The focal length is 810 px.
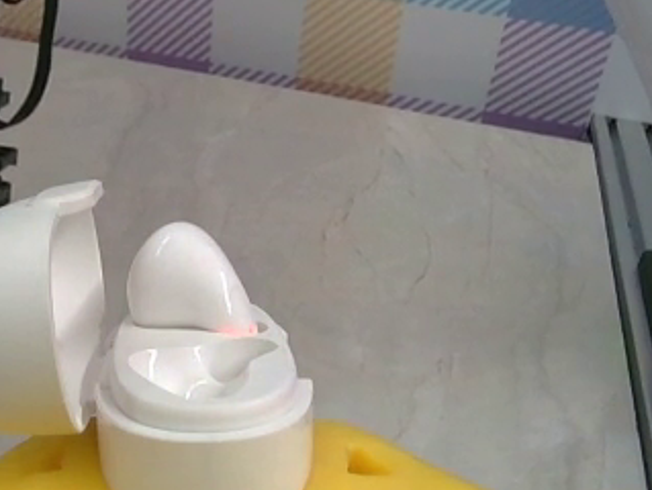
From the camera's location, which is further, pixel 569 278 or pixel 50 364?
pixel 569 278

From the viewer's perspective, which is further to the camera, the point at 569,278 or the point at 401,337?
the point at 569,278

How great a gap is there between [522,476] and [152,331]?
1.146 feet

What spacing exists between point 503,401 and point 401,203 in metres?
0.18

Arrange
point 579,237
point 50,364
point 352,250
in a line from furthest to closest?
1. point 579,237
2. point 352,250
3. point 50,364

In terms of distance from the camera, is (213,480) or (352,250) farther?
(352,250)

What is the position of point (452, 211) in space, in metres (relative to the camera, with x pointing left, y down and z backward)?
(-0.087, -0.025, -0.581)

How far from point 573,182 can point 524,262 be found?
0.13 m

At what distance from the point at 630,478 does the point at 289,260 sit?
0.22m

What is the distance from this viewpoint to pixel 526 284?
1.711 feet

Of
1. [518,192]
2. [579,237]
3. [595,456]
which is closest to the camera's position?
[595,456]

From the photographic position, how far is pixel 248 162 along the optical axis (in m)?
0.60

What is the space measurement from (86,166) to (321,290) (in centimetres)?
20.7

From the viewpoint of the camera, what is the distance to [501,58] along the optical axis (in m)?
0.72

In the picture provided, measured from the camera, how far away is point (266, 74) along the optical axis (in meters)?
0.77

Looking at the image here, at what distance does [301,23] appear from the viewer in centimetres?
73.8

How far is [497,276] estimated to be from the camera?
0.53 m

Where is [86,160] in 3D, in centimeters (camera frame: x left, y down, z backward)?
(17.7, -6.3, -57.4)

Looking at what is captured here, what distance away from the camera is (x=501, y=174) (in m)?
0.63

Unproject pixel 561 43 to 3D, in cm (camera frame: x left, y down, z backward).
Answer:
(-19.9, -17.3, -70.8)

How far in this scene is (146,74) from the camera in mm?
707

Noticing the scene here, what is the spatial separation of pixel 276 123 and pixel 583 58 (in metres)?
0.27

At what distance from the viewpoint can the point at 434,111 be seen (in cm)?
76.3
